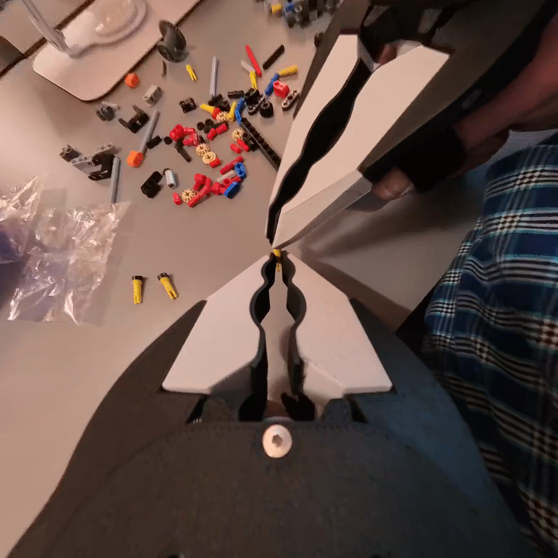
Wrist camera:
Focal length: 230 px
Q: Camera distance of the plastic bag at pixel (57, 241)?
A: Close to 22.0 centimetres.
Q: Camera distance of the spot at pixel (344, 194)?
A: Close to 10.4 centimetres.
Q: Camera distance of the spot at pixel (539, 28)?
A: Close to 6.4 centimetres.
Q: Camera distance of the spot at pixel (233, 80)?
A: Close to 24.2 centimetres.
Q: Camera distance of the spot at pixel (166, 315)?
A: Close to 18.1 centimetres.
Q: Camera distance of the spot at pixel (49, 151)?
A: Close to 26.4 centimetres.
